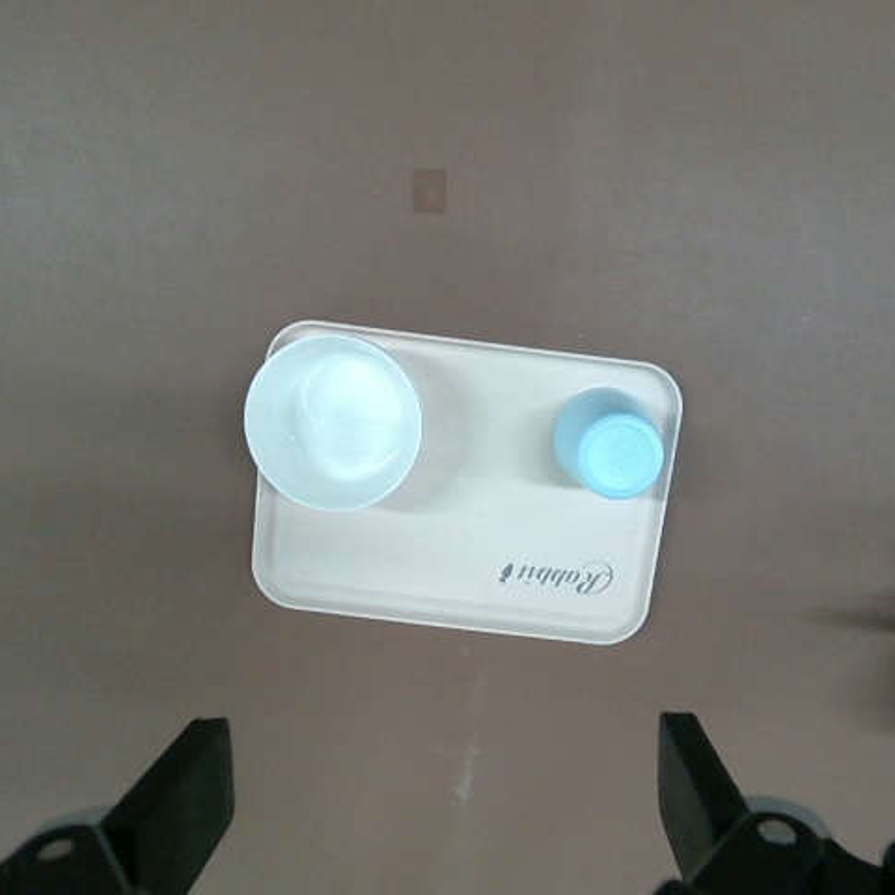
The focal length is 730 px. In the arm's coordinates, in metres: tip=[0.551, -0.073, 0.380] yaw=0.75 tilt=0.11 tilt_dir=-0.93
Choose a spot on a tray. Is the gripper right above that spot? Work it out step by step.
Tray: at (485, 541)
Spot straight below the gripper: (486, 439)
Gap right in the picture ≈ -0.002 m
Gap up in the picture ≈ -0.080 m
Picture right, in the arm's axes = (cos(yaw), sin(yaw)) = (cos(0.75), sin(0.75)) = (0.732, 0.682)
Picture up, in the arm's axes = (-sin(yaw), cos(yaw)) = (-0.682, 0.732)
Move = gap right × picture right + gap up × picture up = -0.002 × (0.732, 0.682) + (-0.080) × (-0.682, 0.732) = (0.053, -0.060) m
Target = tip + move = (0.551, -0.073) + (0.053, -0.060) = (0.604, -0.133) m
Length of the move = √(0.053² + (-0.060)²) = 0.080 m
Lined up (within 0.02 m)? 0.080 ≥ 0.02, so no
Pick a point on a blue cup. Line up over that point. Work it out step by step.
Blue cup: at (606, 437)
Spot straight below the gripper: (486, 439)
Gap right in the picture ≈ 0.078 m
Gap up in the picture ≈ 0.016 m
Picture right, in the arm's axes = (cos(yaw), sin(yaw)) = (cos(0.75), sin(0.75)) = (0.732, 0.682)
Picture up, in the arm's axes = (-sin(yaw), cos(yaw)) = (-0.682, 0.732)
Move = gap right × picture right + gap up × picture up = 0.078 × (0.732, 0.682) + 0.016 × (-0.682, 0.732) = (0.046, 0.065) m
Target = tip + move = (0.551, -0.073) + (0.046, 0.065) = (0.597, -0.008) m
Length of the move = √(0.046² + 0.065²) = 0.080 m
Already lined up (within 0.02 m)? 0.080 ≥ 0.02, so no
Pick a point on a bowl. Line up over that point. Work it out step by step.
Bowl: at (332, 411)
Spot straight below the gripper: (486, 439)
Gap right in the picture ≈ -0.109 m
Gap up in the picture ≈ 0.027 m
Picture right, in the arm's axes = (cos(yaw), sin(yaw)) = (cos(0.75), sin(0.75)) = (0.732, 0.682)
Picture up, in the arm's axes = (-sin(yaw), cos(yaw)) = (-0.682, 0.732)
Move = gap right × picture right + gap up × picture up = -0.109 × (0.732, 0.682) + 0.027 × (-0.682, 0.732) = (-0.098, -0.055) m
Target = tip + move = (0.551, -0.073) + (-0.098, -0.055) = (0.453, -0.128) m
Length of the move = √((-0.098)² + (-0.055)²) = 0.112 m
Already lined up (within 0.02 m)? 0.112 ≥ 0.02, so no
